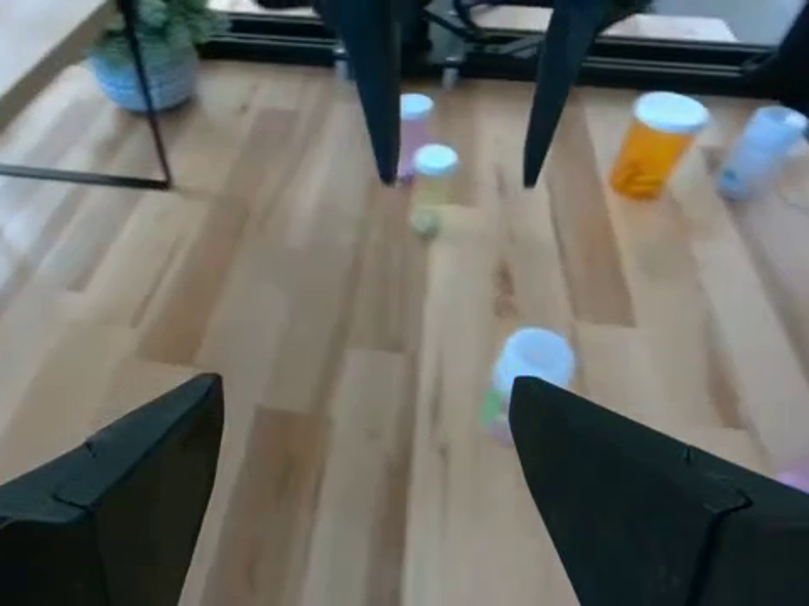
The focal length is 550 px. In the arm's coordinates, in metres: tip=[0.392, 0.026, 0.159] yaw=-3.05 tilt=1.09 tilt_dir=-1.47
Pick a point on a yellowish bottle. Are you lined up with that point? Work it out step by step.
Yellowish bottle: pixel (435, 157)
Going straight down, the gripper lands: below the image
Offset right in the image ≈ 0.056 m
Offset up in the image ≈ 0.248 m
Image right, in the arm's axes = (cos(yaw), sin(yaw)) = (cos(-3.05), sin(-3.05)) = (-0.996, -0.091)
Image up, in the arm's axes = (-sin(yaw), cos(yaw)) = (0.091, -0.996)
Move = offset right × image right + offset up × image up = 0.056 × (-0.996, -0.091) + 0.248 × (0.091, -0.996) = (-0.033, -0.252) m
New position = tip + move = (0.392, 0.026) + (-0.033, -0.252) = (0.359, -0.226) m
Distance to move = √((-0.033)² + (-0.252)²) = 0.254 m
Lined up (within 0.02 m)? 0.254 ≥ 0.02, so no
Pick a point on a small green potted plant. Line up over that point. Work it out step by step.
Small green potted plant: pixel (174, 31)
Going straight down, the gripper lands: below the image
Offset right in the image ≈ -0.137 m
Offset up in the image ≈ 0.400 m
Image right, in the arm's axes = (cos(yaw), sin(yaw)) = (cos(-3.05), sin(-3.05)) = (-0.996, -0.091)
Image up, in the arm's axes = (-sin(yaw), cos(yaw)) = (0.091, -0.996)
Move = offset right × image right + offset up × image up = -0.137 × (-0.996, -0.091) + 0.400 × (0.091, -0.996) = (0.173, -0.386) m
New position = tip + move = (0.392, 0.026) + (0.173, -0.386) = (0.565, -0.360) m
Distance to move = √(0.173² + (-0.386)²) = 0.423 m
Lined up already (within 0.02 m)? 0.423 ≥ 0.02, so no
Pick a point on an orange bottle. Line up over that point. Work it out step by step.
Orange bottle: pixel (671, 116)
Going straight down, the gripper lands: below the image
Offset right in the image ≈ 0.223 m
Offset up in the image ≈ 0.290 m
Image right, in the arm's axes = (cos(yaw), sin(yaw)) = (cos(-3.05), sin(-3.05)) = (-0.996, -0.091)
Image up, in the arm's axes = (-sin(yaw), cos(yaw)) = (0.091, -0.996)
Move = offset right × image right + offset up × image up = 0.223 × (-0.996, -0.091) + 0.290 × (0.091, -0.996) = (-0.196, -0.309) m
New position = tip + move = (0.392, 0.026) + (-0.196, -0.309) = (0.196, -0.283) m
Distance to move = √((-0.196)² + (-0.309)²) = 0.366 m
Lined up already (within 0.02 m)? 0.366 ≥ 0.02, so no
